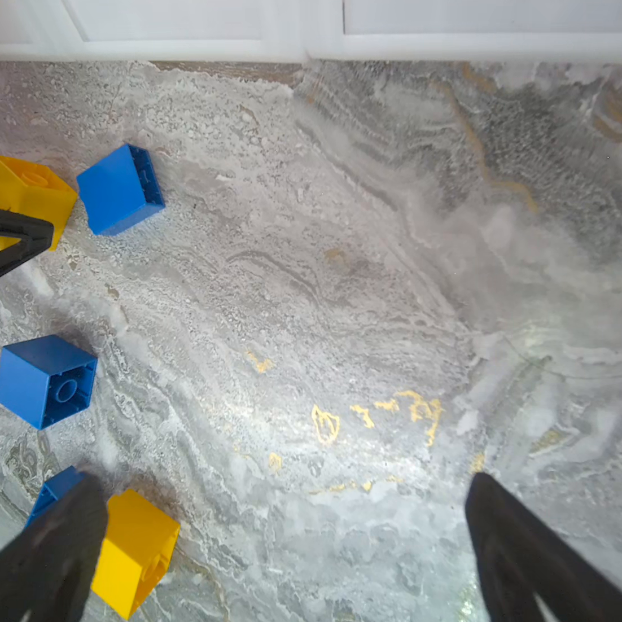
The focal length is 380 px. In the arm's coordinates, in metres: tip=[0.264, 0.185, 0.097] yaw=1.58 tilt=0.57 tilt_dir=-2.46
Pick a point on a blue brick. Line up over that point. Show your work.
Blue brick: pixel (44, 371)
Going straight down, the gripper lands at: (348, 390)
Gap right in the image ≈ -0.157 m
Gap up in the image ≈ 0.001 m
Image right, in the arm's axes = (cos(yaw), sin(yaw)) = (cos(1.58), sin(1.58)) = (-0.009, 1.000)
Image up, in the arm's axes = (-sin(yaw), cos(yaw)) = (-1.000, -0.009)
Move = gap right × image right + gap up × image up = -0.157 × (-0.009, 1.000) + 0.001 × (-1.000, -0.009) = (0.000, -0.157) m
New position = tip + move = (0.264, 0.185) + (0.000, -0.157) = (0.264, 0.028) m
Distance to move = √(0.000² + (-0.157)²) = 0.157 m
Lined up before moving (within 0.02 m)? 0.157 ≥ 0.02, so no
